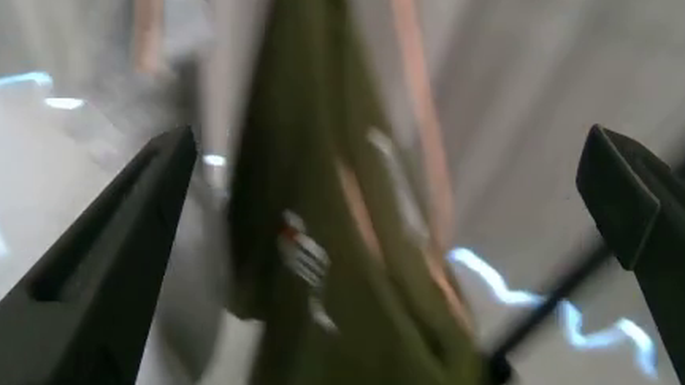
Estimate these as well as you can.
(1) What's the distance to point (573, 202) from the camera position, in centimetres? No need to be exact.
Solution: Point (573, 202) sits about 113cm away.
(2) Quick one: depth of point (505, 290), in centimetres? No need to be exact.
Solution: 143cm, roughly.
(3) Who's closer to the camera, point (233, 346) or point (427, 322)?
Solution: point (427, 322)
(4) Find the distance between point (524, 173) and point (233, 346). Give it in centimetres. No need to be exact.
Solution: My estimate is 75cm.
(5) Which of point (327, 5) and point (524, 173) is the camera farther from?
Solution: Point (524, 173).
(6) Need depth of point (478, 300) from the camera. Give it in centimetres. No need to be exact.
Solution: I'd say 141cm.
